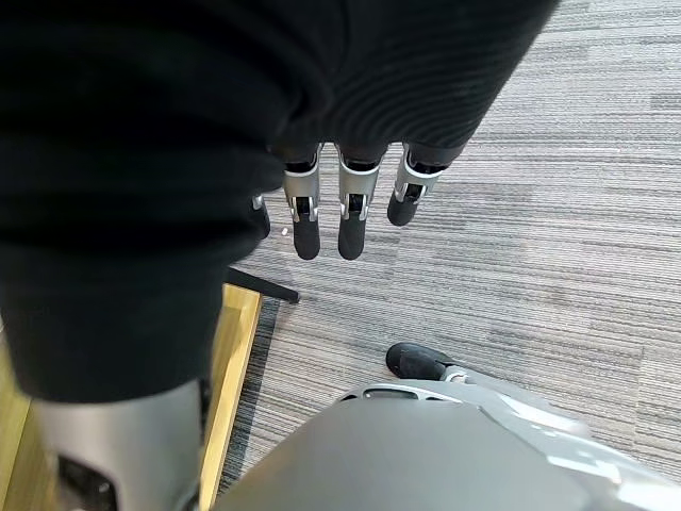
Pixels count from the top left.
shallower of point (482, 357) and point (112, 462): point (112, 462)
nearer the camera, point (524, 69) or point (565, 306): point (565, 306)
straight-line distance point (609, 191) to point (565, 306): 19.1 centimeters
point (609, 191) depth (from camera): 48.8 centimeters
